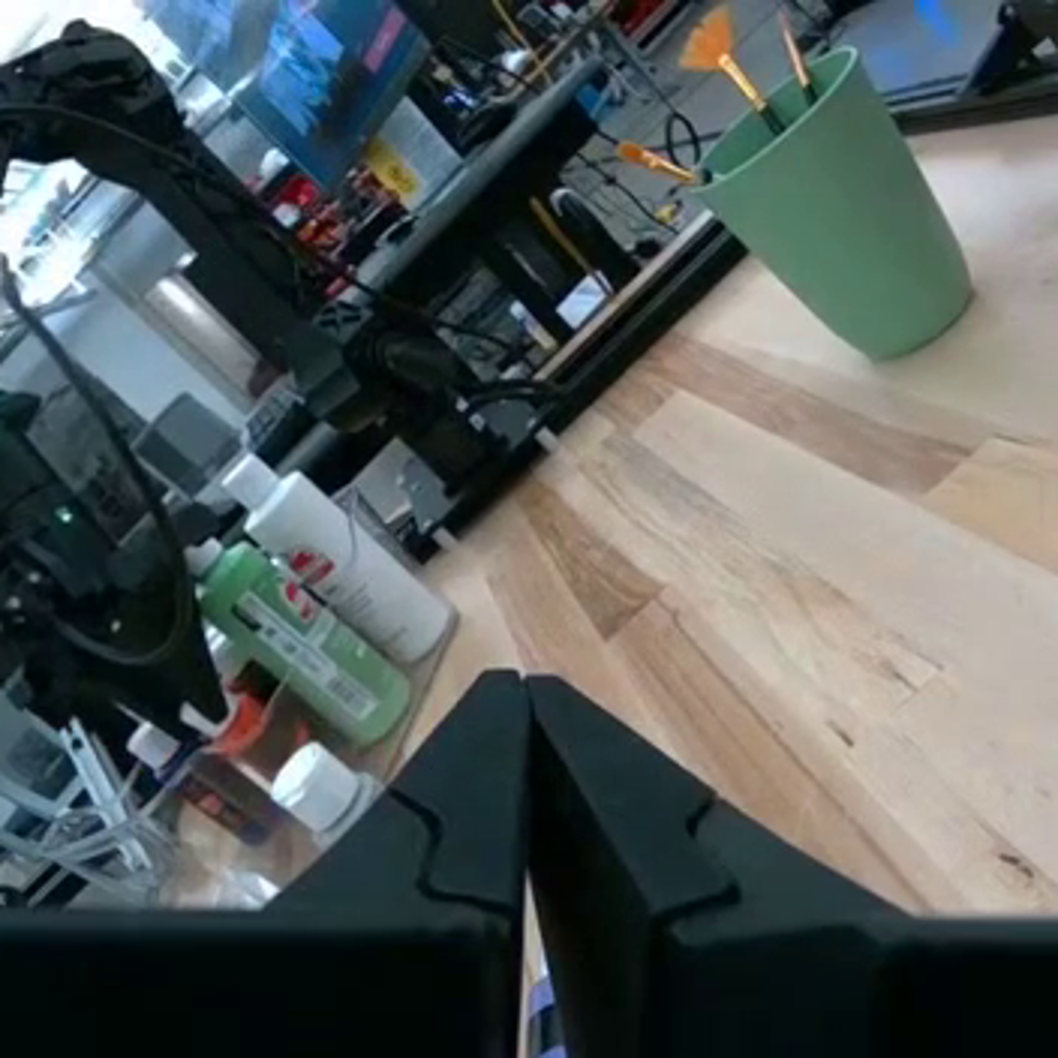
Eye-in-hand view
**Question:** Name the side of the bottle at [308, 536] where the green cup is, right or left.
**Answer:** right

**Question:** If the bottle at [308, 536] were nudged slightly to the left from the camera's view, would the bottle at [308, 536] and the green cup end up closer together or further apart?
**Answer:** further apart

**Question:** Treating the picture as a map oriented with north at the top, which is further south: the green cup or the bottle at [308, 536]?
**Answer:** the bottle

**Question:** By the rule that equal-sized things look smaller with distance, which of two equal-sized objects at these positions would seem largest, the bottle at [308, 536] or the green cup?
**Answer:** the green cup

